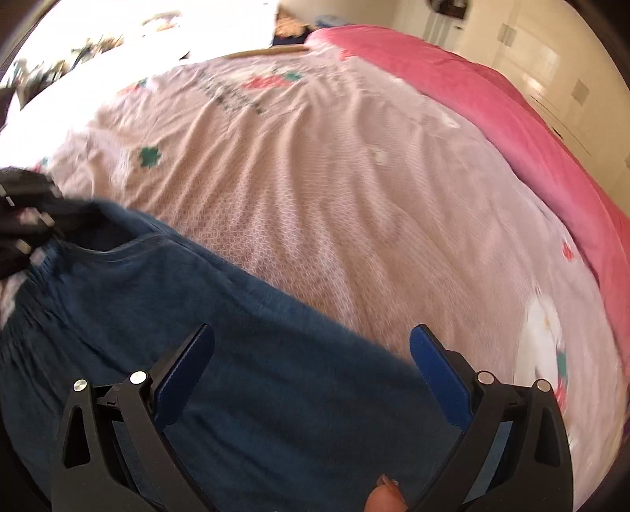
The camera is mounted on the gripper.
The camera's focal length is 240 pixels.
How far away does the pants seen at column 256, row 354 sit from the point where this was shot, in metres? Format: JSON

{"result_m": 0.124}

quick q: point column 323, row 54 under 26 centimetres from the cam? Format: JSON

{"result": false}

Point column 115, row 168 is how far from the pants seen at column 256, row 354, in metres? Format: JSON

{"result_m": 0.247}

